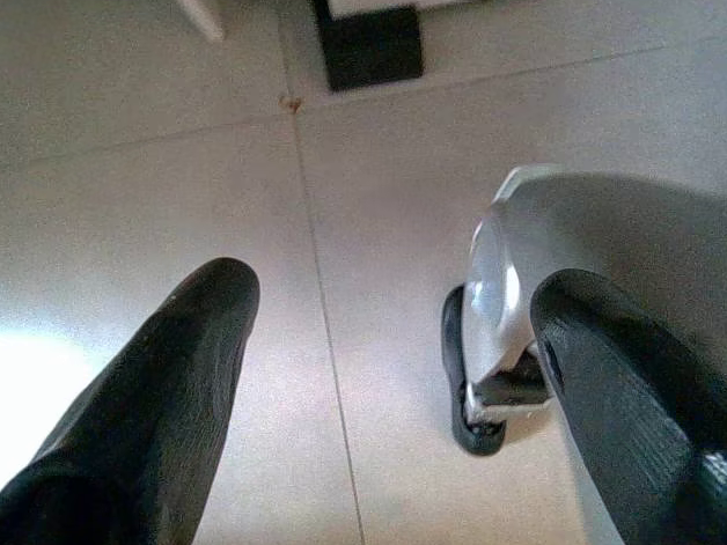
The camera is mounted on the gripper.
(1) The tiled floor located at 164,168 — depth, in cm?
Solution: 57.8 centimetres
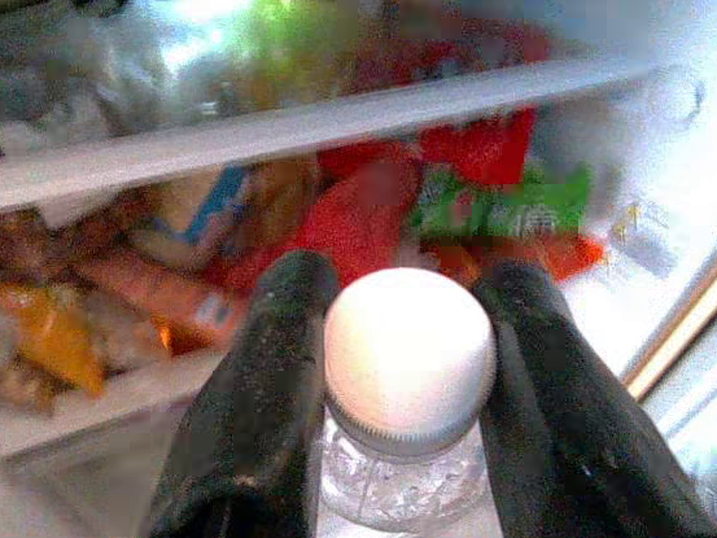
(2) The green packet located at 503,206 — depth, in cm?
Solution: 47.9 centimetres
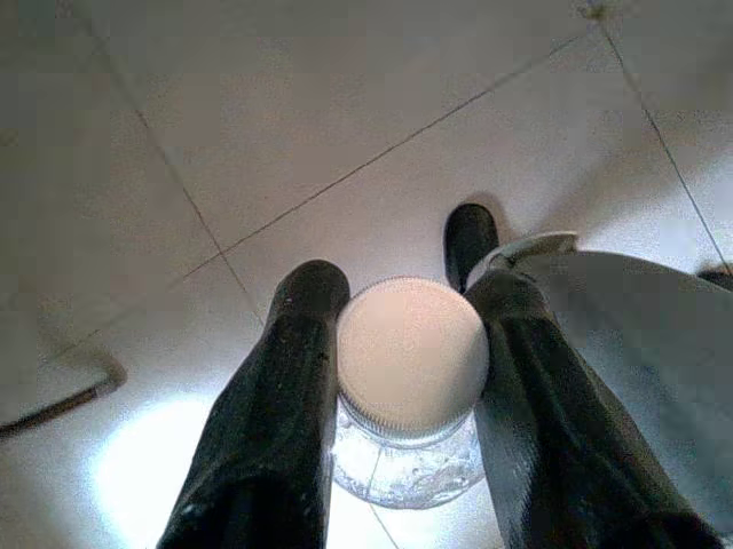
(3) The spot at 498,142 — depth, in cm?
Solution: 58.7 centimetres
